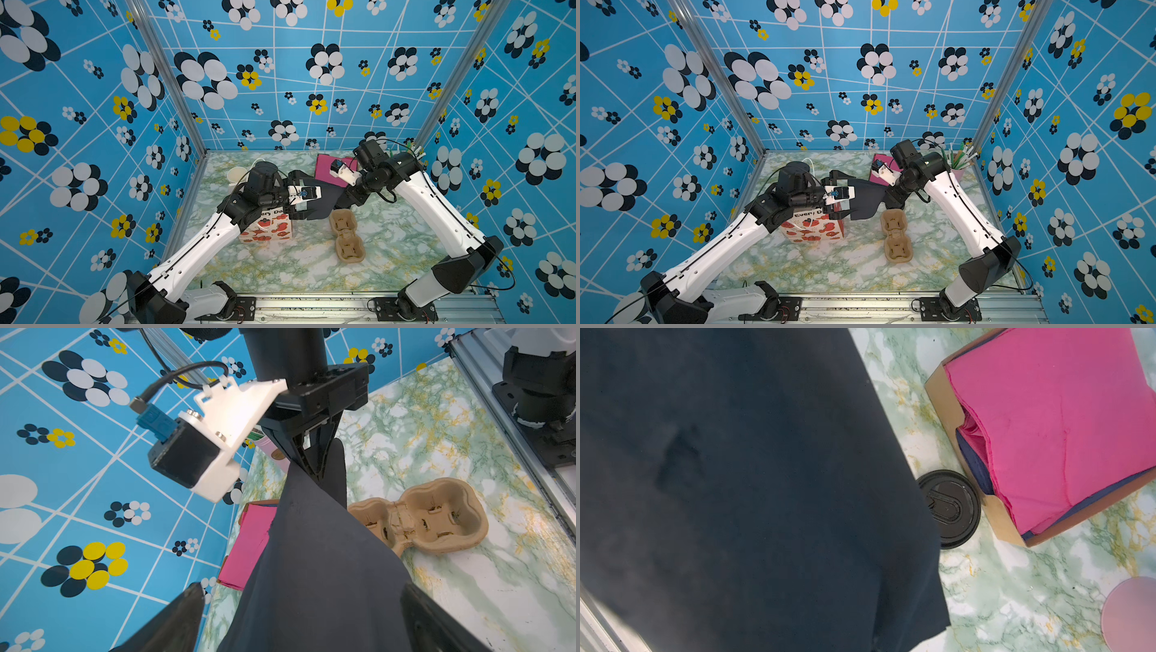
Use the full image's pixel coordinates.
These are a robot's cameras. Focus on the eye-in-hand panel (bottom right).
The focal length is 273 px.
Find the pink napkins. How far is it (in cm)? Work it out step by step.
Pixel: (1053, 405)
Opposite edges: (977, 454), (1140, 362)
Span in the image = √((1140 - 977)² + (454 - 362)²) = 187 px
Real span ≈ 19.9 cm
Distance = focal length · real span / span in the image = 273 · 19.9 / 187 = 29.1 cm
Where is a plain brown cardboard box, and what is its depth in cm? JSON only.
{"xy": [1007, 526], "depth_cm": 31.6}
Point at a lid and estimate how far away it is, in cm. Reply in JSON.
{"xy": [951, 509], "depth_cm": 32.2}
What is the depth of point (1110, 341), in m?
0.294
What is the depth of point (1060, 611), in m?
0.356
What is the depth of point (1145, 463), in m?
0.310
